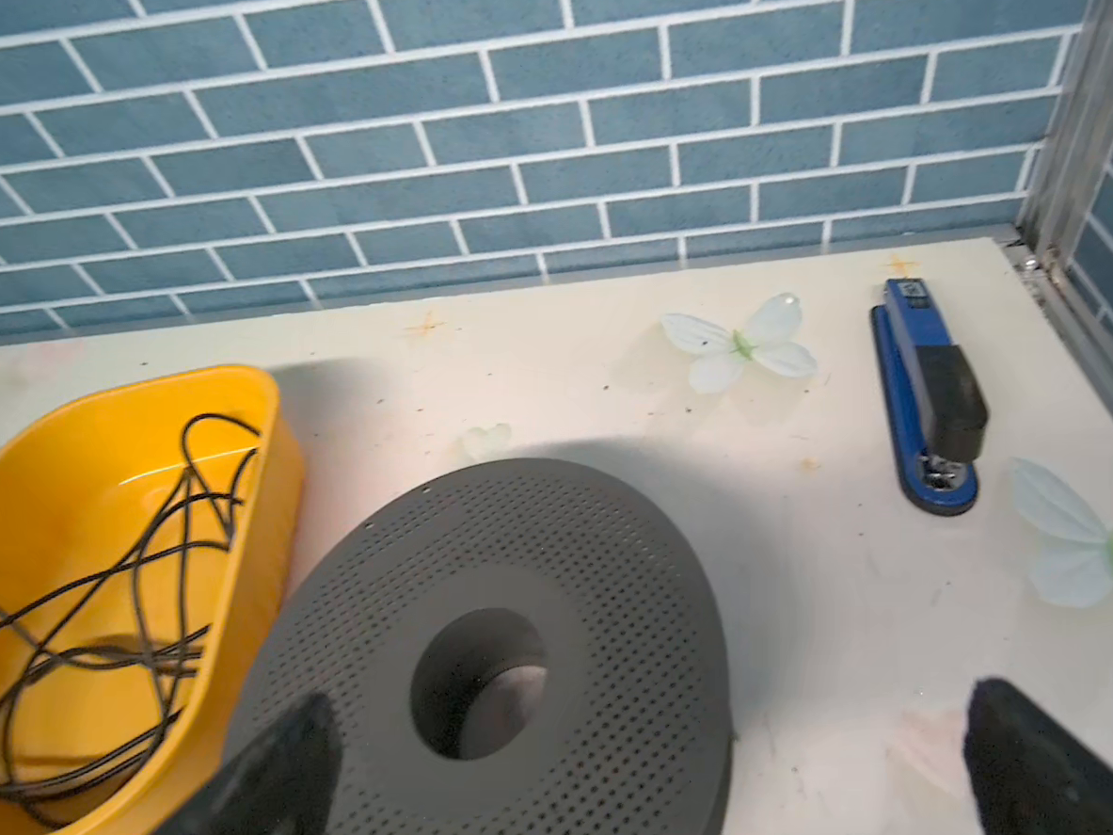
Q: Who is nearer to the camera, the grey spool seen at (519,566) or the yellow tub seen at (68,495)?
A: The grey spool.
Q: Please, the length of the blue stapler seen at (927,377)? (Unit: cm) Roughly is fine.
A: 15 centimetres.
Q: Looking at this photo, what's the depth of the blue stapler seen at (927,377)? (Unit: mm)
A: 348 millimetres.
